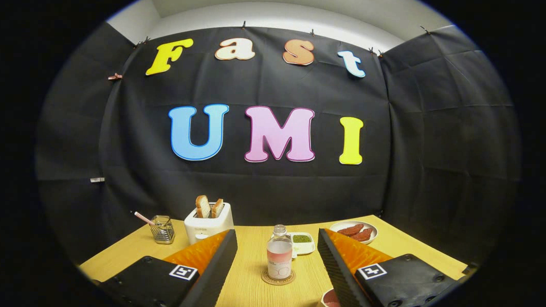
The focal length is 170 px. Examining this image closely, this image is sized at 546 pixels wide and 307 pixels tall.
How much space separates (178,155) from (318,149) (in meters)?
0.686

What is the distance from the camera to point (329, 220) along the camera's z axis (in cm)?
84.2

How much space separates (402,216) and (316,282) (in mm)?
903

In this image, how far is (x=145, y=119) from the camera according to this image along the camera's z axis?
671 mm

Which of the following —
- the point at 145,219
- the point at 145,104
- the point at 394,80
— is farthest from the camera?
the point at 394,80

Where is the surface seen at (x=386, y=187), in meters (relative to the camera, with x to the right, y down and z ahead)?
(0.788, 0.260, 0.952)

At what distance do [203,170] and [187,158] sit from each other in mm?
100

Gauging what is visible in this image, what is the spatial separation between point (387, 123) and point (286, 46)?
884 millimetres

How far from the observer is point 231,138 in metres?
0.751

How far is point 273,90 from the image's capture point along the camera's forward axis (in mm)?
795

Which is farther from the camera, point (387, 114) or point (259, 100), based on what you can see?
point (387, 114)

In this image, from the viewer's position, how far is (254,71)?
30.78 inches

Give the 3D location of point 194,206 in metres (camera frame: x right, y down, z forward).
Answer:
(-0.380, 0.285, 0.710)

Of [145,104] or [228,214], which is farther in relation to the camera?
[145,104]

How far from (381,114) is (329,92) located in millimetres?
436

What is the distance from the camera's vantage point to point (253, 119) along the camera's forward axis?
0.767m

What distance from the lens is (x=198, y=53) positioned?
2.398ft

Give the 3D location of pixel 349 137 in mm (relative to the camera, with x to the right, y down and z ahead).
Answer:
(427, -111, 876)

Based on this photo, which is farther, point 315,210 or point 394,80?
point 394,80

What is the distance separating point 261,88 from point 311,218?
32.03 inches

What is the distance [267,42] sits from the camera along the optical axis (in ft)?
2.635

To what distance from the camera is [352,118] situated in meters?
0.886

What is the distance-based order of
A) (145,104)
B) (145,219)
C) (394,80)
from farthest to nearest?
1. (394,80)
2. (145,104)
3. (145,219)
